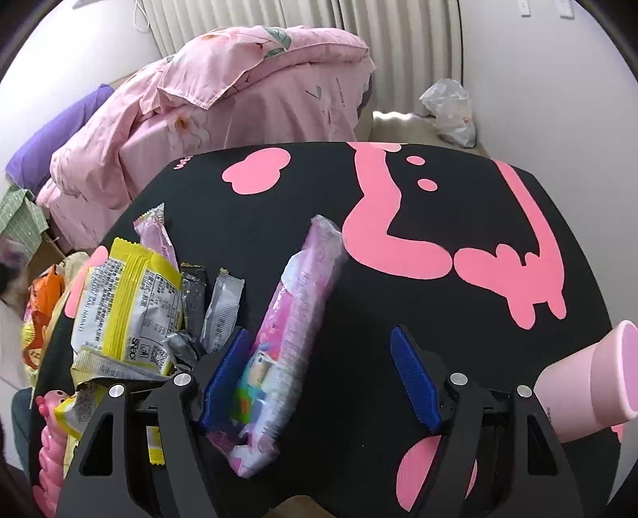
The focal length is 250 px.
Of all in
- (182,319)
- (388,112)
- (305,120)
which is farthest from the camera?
(388,112)

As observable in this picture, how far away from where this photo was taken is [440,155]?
230mm

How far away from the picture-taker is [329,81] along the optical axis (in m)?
0.42

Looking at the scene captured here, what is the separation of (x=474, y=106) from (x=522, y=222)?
5.381 feet

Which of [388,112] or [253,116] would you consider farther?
[388,112]

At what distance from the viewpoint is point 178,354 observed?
0.326ft

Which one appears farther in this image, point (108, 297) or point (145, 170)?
point (145, 170)

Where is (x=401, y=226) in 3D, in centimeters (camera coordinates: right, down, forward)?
(5.9, -3.1, 17.1)

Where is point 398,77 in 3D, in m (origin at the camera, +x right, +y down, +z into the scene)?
(0.600, -1.459, 1.399)

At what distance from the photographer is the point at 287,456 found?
0.09 metres

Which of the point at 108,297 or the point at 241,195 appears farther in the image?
the point at 241,195

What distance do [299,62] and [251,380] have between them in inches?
18.01

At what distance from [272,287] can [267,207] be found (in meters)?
0.08

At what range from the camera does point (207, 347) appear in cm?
11.2

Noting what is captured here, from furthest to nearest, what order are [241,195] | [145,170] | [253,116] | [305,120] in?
[145,170], [305,120], [253,116], [241,195]

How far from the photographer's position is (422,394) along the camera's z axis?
2.88 inches

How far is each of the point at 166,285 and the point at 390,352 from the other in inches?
5.01

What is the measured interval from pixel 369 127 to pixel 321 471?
1564mm

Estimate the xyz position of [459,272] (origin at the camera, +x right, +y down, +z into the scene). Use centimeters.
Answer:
(9.1, 0.3, 14.2)

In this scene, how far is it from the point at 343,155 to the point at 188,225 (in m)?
0.17

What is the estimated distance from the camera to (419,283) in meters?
0.14

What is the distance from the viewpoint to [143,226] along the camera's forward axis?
167 millimetres

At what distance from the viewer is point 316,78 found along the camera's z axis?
1.187 ft
